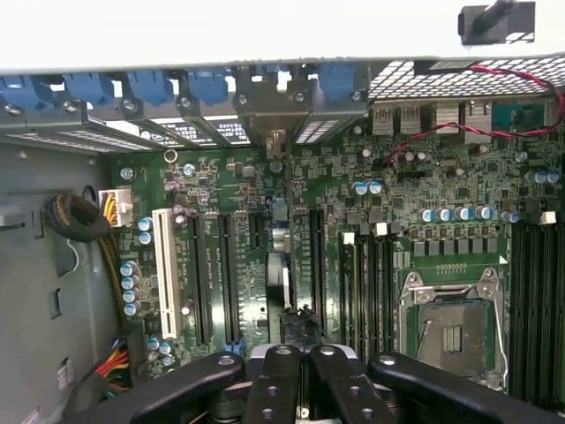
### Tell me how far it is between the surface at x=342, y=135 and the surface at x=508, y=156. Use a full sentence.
The Euclidean distance from the surface at x=342, y=135 to the surface at x=508, y=156 measures 11.8 cm.

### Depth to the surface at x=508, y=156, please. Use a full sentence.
In camera coordinates, the surface at x=508, y=156 has a depth of 23.9 cm.

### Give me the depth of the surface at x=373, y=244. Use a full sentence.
The z-distance from the camera to the surface at x=373, y=244 is 23.7 cm.

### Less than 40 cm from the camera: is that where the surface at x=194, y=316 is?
Yes.

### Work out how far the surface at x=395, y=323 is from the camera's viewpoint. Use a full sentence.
In camera coordinates, the surface at x=395, y=323 has a depth of 24.7 cm.

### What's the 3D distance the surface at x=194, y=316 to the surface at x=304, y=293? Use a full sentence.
The real-world distance between the surface at x=194, y=316 and the surface at x=304, y=293 is approximately 7.8 cm.

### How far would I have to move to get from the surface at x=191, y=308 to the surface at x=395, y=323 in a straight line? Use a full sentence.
A straight line from the surface at x=191, y=308 to the surface at x=395, y=323 would be 14.4 cm long.

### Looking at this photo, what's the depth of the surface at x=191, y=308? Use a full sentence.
In this image, the depth of the surface at x=191, y=308 is roughly 23.9 cm.

